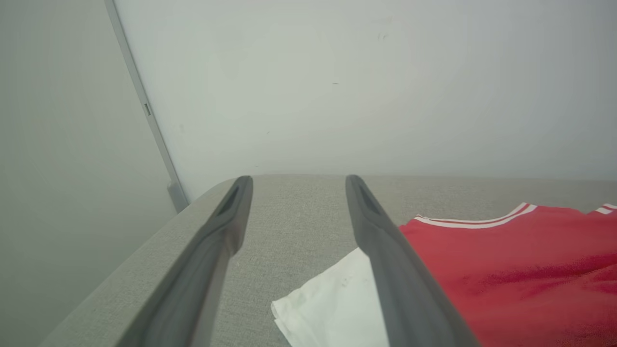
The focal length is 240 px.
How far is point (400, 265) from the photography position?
0.212 ft

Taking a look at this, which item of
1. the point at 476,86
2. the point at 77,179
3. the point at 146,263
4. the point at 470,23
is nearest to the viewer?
the point at 146,263

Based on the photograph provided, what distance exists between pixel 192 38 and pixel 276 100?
0.285m

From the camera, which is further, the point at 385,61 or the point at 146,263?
the point at 385,61

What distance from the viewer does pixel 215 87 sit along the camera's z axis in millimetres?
677

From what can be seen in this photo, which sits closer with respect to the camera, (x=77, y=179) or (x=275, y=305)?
(x=275, y=305)

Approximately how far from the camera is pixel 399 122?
584 mm

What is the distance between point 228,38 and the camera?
0.605 meters

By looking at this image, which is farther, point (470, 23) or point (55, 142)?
point (55, 142)

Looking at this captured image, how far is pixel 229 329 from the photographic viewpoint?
0.223 metres

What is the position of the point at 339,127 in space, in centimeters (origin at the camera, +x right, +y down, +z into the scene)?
(9.1, -10.8, 63.3)

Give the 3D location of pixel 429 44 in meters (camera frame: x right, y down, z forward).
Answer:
(0.267, -0.266, 0.496)

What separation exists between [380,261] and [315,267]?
21.7 cm

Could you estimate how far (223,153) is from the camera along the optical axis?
2.558ft

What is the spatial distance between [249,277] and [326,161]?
1.498 ft

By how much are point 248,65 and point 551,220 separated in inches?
26.32

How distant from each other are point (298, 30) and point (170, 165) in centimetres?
64.6

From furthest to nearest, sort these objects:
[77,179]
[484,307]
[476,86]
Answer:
[77,179] → [476,86] → [484,307]

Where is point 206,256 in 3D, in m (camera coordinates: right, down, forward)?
(-0.029, 0.026, 0.068)

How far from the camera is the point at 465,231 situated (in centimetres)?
28.7

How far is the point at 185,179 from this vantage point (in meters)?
0.882

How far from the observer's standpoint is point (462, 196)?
35.4cm

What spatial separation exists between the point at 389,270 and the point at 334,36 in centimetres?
58.1
